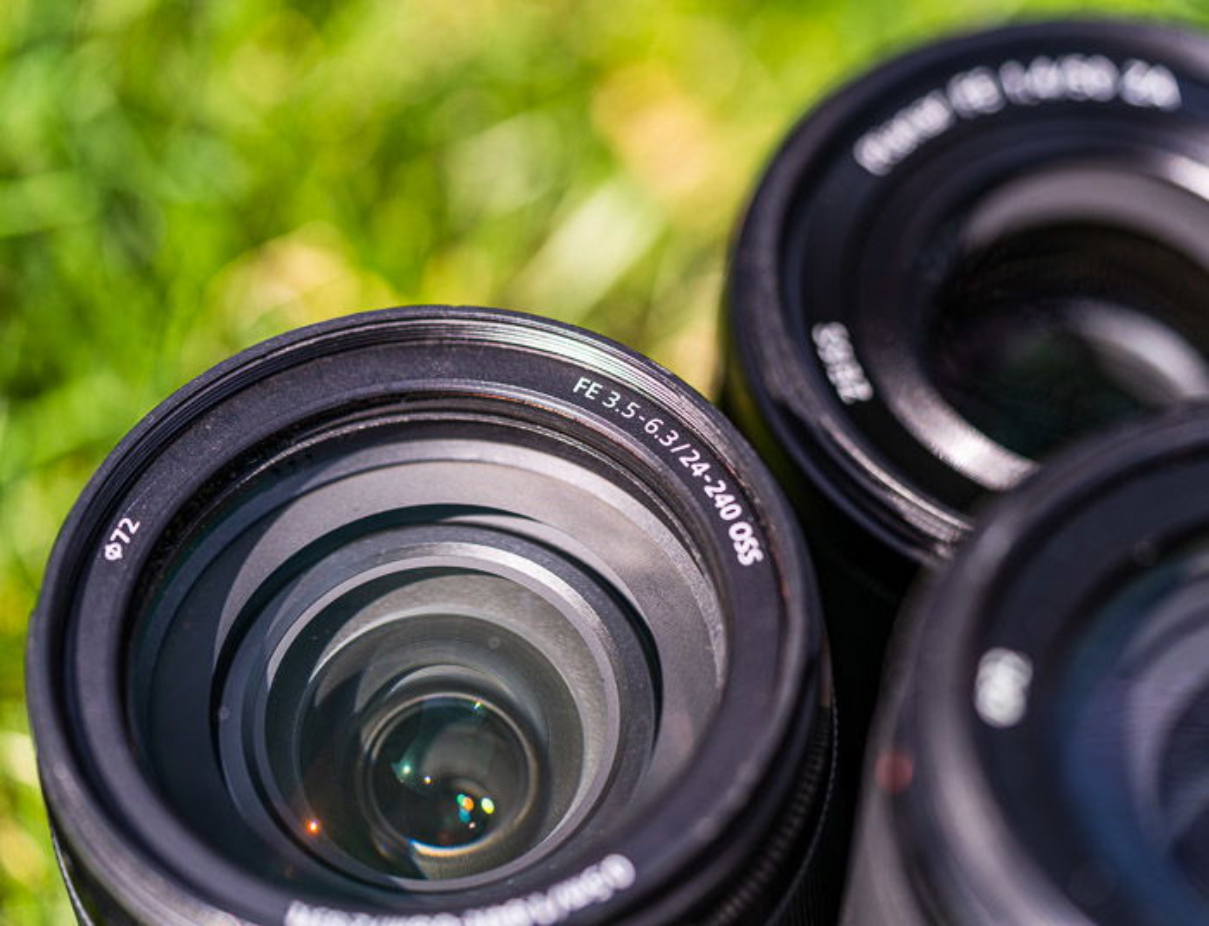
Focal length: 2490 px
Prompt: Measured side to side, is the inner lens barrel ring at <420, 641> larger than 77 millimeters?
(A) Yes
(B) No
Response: B

